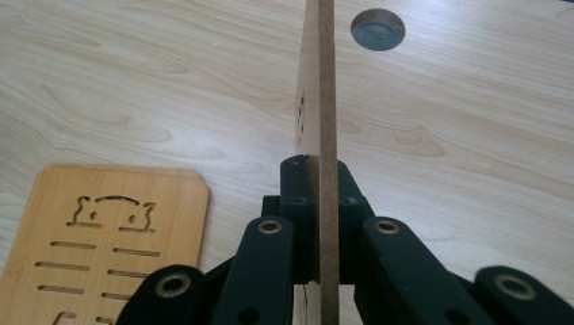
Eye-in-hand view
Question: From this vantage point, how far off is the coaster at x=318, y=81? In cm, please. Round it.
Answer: ~8cm

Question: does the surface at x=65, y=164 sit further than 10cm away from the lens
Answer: Yes

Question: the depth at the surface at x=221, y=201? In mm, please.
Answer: ~226mm

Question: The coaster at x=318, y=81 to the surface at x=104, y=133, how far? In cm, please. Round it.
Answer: ~24cm

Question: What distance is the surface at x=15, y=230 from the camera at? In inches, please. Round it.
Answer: ~9in

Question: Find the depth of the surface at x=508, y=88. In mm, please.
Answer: ~243mm

